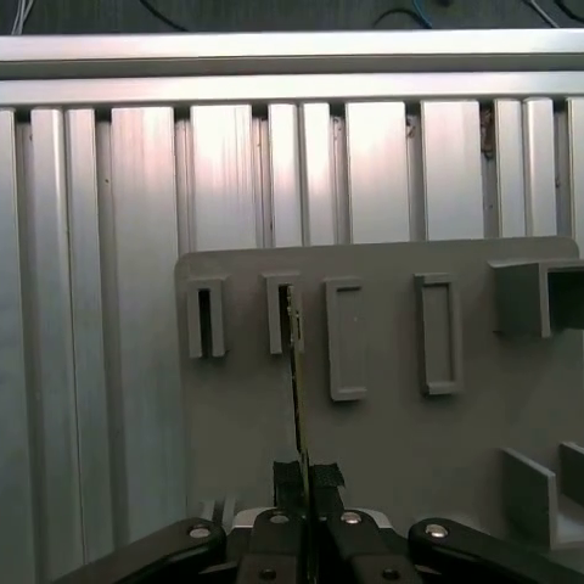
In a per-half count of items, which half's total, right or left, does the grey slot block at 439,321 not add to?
left

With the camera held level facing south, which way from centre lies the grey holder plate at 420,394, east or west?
west

